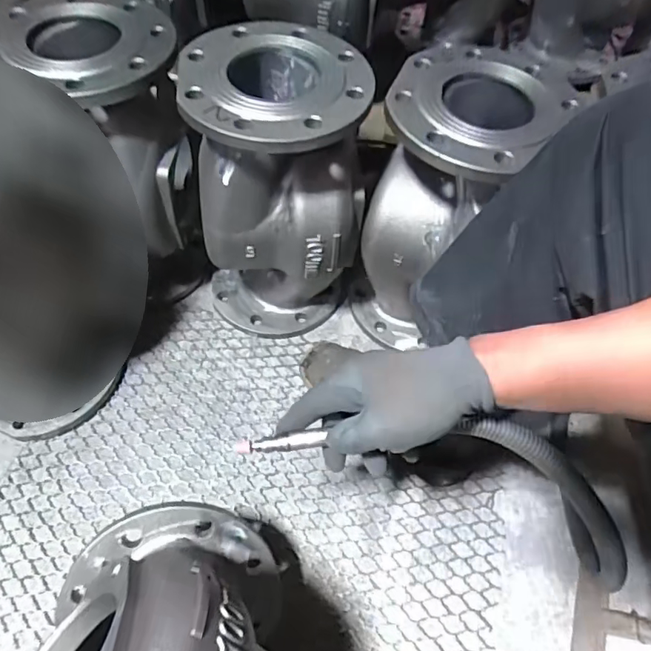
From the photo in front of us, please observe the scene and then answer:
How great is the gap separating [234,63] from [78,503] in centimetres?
56.0

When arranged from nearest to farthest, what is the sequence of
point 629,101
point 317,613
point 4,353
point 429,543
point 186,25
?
point 629,101 → point 4,353 → point 317,613 → point 429,543 → point 186,25

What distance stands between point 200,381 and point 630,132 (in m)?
0.59

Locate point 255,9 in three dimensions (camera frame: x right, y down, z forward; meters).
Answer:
(-0.106, -0.477, 0.782)

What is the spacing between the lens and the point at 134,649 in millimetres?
304

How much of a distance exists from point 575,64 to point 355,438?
986 mm

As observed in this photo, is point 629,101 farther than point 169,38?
No

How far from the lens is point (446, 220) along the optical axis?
62.1 centimetres

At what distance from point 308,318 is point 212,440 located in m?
0.23

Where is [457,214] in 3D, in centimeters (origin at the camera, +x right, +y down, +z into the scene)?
(15.1, -12.8, 60.4)

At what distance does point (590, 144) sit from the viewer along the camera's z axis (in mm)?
396

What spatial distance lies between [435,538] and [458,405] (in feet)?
1.24

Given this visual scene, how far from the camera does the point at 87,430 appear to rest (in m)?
0.70

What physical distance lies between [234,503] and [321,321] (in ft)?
0.98

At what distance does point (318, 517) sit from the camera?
672mm

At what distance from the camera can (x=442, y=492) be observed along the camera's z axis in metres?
0.70

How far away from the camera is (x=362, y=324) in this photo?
2.738ft

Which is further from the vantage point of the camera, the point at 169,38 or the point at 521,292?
the point at 169,38

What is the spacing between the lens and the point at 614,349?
0.34 metres

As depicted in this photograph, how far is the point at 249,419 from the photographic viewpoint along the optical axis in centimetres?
73.6

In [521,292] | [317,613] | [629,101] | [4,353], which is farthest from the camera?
[317,613]

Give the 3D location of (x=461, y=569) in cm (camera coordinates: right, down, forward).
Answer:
(16.7, 30.1, 65.2)
